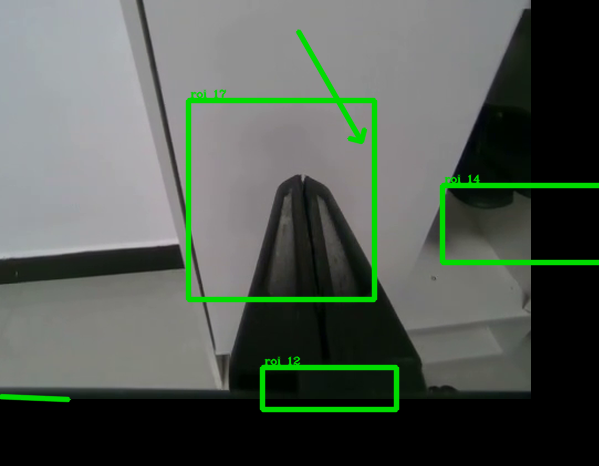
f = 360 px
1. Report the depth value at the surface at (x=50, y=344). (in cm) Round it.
71 cm
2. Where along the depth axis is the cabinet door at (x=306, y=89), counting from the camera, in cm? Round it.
27 cm
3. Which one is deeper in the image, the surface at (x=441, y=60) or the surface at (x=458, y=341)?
the surface at (x=458, y=341)
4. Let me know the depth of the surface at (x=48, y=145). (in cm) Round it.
61 cm
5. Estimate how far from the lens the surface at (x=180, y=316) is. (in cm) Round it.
75 cm
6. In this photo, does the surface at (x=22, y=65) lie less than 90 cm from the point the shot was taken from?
yes
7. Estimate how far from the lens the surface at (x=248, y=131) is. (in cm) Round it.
28 cm
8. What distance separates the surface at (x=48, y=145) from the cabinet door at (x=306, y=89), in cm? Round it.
52 cm
